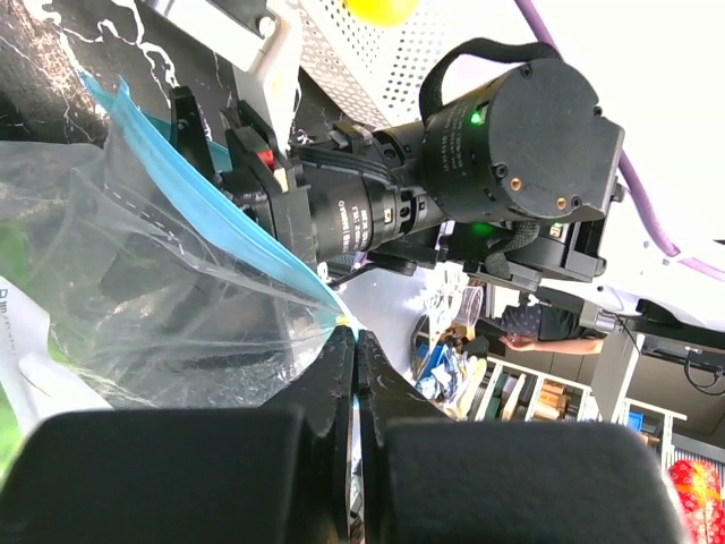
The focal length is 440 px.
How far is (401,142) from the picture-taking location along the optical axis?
0.21 m

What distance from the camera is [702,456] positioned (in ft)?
11.77

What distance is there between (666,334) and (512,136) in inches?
12.33

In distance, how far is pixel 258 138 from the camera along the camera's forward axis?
6.71 inches

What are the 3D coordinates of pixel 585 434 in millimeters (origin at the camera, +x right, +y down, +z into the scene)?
(17, 12, 34)

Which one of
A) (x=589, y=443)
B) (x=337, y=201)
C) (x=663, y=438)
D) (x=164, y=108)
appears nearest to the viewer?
(x=589, y=443)

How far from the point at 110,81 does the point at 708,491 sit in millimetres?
4114

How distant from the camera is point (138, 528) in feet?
0.10

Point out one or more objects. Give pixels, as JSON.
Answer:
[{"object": "teal zip strip", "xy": [205, 210]}]

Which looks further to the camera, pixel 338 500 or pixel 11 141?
pixel 11 141

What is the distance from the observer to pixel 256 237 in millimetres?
141

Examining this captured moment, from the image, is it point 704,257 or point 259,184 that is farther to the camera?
point 704,257

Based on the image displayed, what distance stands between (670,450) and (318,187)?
4.37m

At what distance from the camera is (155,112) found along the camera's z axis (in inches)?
12.07

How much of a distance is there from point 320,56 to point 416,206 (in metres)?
0.22

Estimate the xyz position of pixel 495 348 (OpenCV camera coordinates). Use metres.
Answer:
(1.254, 0.690, 4.213)

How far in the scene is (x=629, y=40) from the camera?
519mm

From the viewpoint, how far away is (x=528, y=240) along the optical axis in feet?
0.75
